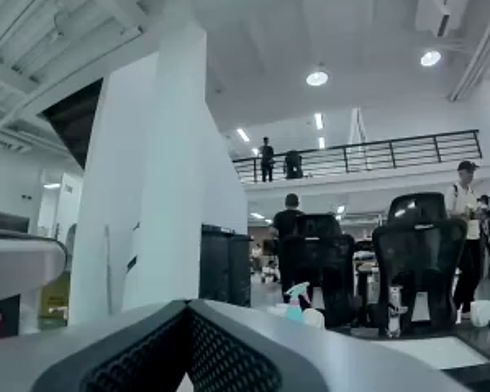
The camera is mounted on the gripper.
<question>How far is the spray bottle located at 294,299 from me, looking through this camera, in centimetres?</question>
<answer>About 81.9 cm.</answer>
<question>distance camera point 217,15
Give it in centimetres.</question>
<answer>Roughly 144.0 cm.</answer>
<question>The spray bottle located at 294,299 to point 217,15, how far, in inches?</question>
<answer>Approximately 67.4 in.</answer>
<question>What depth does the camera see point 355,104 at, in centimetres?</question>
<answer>The depth is 659.7 cm.</answer>
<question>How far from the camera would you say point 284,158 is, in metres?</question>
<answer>7.142 m.</answer>
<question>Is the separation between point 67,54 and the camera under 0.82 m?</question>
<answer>Nope</answer>
